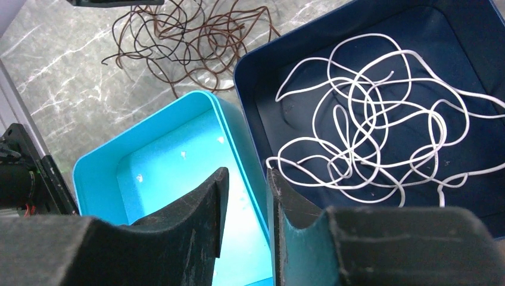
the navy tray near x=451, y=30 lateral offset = 16.9cm right.
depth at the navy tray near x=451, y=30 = 21.6cm.
